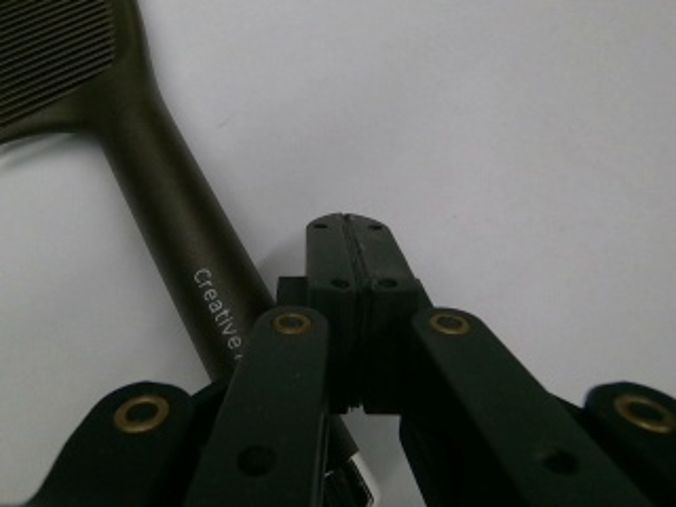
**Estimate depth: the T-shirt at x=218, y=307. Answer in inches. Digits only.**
No T-shirt in view

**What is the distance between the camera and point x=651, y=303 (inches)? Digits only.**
4.8

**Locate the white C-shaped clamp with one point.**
Not in view

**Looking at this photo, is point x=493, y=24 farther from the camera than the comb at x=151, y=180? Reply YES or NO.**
YES

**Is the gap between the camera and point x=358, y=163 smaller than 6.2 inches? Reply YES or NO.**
YES

